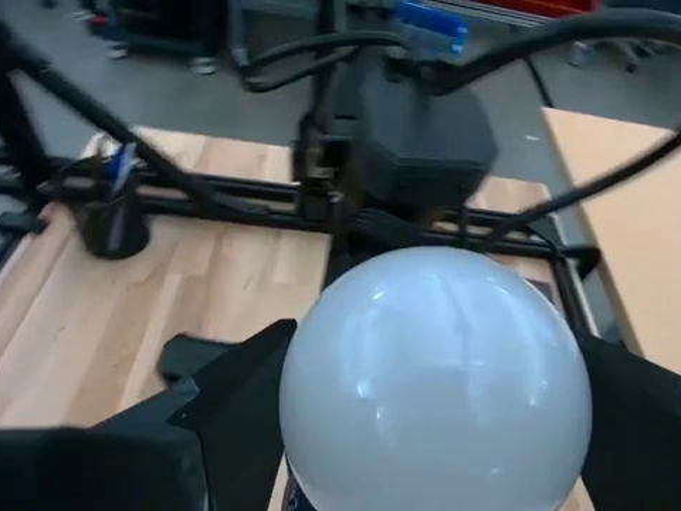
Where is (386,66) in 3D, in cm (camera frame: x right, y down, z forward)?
(2.1, -8.5, 20.5)

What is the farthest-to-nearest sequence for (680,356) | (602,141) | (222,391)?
(602,141) > (680,356) > (222,391)

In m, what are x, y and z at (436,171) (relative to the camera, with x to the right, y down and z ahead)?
(0.040, -0.035, 0.187)

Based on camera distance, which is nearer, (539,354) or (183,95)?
(539,354)

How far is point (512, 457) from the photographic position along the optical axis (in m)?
0.072

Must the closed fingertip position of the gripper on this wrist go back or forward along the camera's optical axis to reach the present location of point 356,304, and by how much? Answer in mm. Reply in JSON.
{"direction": "back", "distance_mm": 22}

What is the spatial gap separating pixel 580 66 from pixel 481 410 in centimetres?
334.1

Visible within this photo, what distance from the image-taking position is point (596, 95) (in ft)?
8.398

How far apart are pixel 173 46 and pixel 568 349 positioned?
2.600 metres

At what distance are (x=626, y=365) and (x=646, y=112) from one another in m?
3.103

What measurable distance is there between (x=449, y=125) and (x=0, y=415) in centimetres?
50.1

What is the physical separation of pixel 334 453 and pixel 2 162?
724mm

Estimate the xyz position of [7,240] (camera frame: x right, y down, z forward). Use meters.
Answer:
(-0.402, -0.018, 0.587)

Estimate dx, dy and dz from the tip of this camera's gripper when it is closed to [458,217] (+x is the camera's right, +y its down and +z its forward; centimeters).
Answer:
(3.4, -3.6, 9.7)

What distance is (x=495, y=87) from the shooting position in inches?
99.30

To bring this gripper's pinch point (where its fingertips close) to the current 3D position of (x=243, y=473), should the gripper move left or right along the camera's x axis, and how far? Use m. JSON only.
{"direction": "left", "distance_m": 0.035}

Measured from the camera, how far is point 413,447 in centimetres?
7.3

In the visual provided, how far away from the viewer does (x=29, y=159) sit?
59.2cm

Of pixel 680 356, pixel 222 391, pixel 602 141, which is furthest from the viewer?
pixel 602 141

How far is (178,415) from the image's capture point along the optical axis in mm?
63

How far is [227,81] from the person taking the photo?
226.8cm

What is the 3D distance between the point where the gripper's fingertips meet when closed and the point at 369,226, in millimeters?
104

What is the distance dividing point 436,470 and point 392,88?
0.554 feet

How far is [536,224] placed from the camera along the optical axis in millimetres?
673

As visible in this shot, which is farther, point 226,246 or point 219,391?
point 226,246

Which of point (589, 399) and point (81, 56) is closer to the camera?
point (589, 399)

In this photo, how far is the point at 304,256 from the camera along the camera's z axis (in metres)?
0.618
